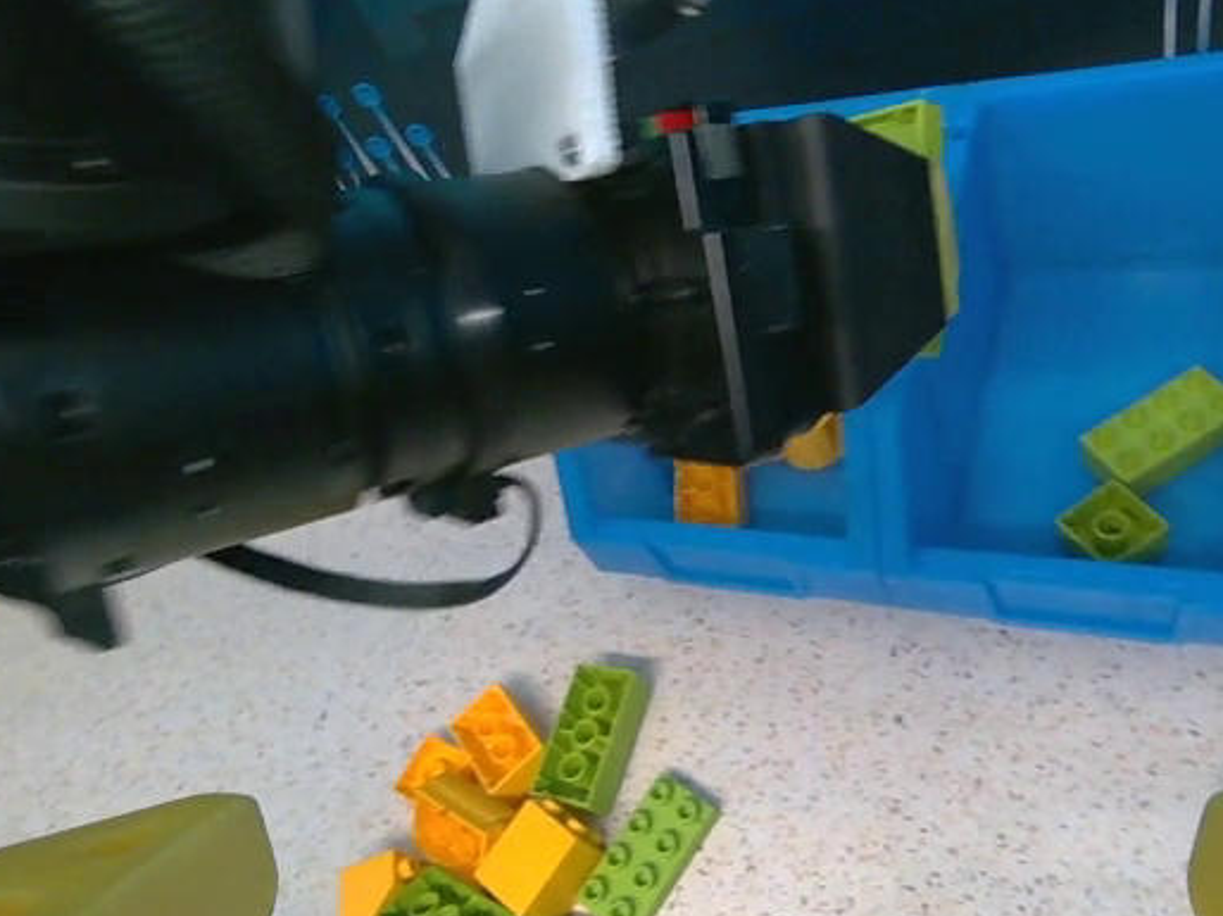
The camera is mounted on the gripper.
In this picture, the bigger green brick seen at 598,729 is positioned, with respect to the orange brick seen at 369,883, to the right.
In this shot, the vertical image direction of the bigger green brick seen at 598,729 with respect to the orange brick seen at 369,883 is up.
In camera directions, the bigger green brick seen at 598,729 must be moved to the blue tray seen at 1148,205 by 265 mm to the right, 248 mm up and 29 mm forward.
